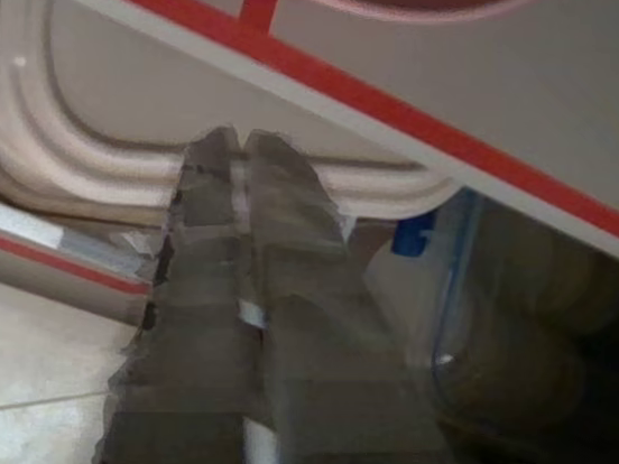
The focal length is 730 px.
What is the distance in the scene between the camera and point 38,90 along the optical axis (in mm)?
270

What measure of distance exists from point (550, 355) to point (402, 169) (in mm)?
281

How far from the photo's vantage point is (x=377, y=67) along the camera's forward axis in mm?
226

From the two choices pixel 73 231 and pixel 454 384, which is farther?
pixel 454 384

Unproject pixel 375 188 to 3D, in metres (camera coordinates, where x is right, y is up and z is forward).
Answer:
(0.028, 0.019, 0.336)

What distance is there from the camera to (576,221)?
0.890 feet

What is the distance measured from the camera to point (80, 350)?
26.08 inches

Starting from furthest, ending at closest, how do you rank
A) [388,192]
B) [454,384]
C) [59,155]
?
[454,384], [388,192], [59,155]

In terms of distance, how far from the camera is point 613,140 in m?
0.277

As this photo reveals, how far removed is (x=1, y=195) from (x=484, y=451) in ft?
1.195

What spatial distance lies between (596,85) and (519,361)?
30.7cm

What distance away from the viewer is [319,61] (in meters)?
0.216

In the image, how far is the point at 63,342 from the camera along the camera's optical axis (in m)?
0.655

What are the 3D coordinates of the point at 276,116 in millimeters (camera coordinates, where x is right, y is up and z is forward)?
(-15, 51, 319)

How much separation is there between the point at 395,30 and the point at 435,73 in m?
0.020

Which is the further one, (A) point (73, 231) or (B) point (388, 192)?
(A) point (73, 231)

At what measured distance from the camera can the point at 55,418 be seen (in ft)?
2.132

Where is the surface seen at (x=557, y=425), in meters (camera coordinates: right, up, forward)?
(0.175, -0.139, 0.569)

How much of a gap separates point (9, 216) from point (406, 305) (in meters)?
0.272

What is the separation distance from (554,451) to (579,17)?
0.387 metres

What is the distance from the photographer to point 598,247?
0.292 meters

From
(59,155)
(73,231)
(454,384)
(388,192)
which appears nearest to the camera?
(59,155)
